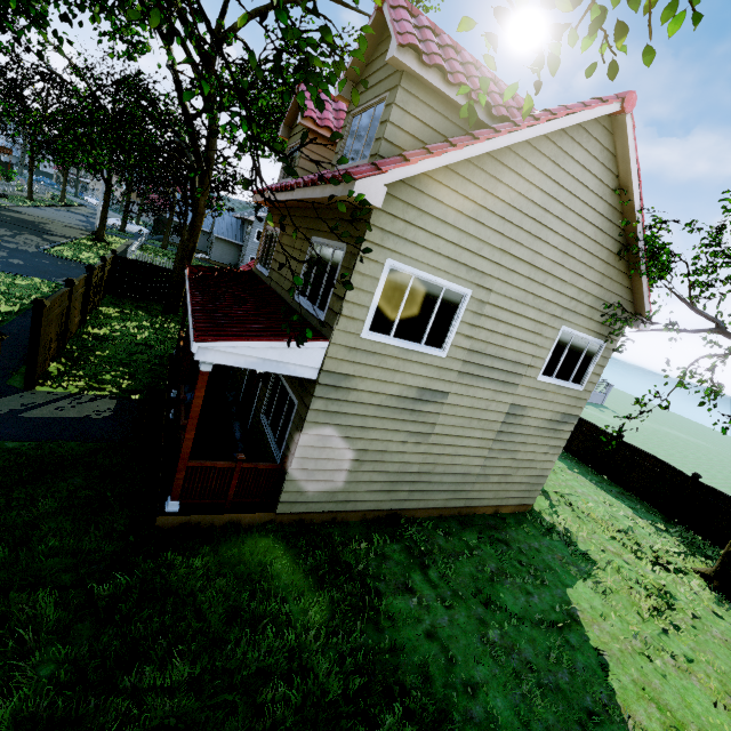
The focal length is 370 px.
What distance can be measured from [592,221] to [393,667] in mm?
8918

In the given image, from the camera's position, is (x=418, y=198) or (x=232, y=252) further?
(x=232, y=252)

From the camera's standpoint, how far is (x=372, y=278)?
6070mm

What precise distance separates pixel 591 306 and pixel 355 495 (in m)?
7.05

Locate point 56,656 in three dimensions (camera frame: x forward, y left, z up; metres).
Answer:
(4.18, 3.54, -3.33)

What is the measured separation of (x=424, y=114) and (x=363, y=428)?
552cm

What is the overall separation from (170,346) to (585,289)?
13.8 m

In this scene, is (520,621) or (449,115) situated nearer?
(449,115)

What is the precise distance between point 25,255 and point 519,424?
88.0 ft

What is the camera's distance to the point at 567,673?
20.2 ft

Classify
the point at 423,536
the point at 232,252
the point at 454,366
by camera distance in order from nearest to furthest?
1. the point at 454,366
2. the point at 423,536
3. the point at 232,252

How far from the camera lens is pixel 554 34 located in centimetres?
290

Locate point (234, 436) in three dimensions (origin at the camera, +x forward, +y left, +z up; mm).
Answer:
(9008, 3223, -1759)

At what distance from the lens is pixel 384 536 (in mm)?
7867

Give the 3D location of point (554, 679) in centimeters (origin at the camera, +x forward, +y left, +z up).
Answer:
(596, -308, -511)

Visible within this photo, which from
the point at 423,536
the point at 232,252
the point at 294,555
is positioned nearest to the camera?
the point at 294,555

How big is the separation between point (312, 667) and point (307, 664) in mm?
74

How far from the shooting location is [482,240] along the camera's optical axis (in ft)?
22.1

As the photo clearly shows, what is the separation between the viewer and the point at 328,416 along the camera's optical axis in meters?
6.70

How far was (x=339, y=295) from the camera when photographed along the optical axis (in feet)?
20.0

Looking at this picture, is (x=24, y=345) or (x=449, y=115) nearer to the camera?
(x=449, y=115)

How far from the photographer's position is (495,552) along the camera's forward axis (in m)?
8.60

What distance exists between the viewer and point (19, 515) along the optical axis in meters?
5.55
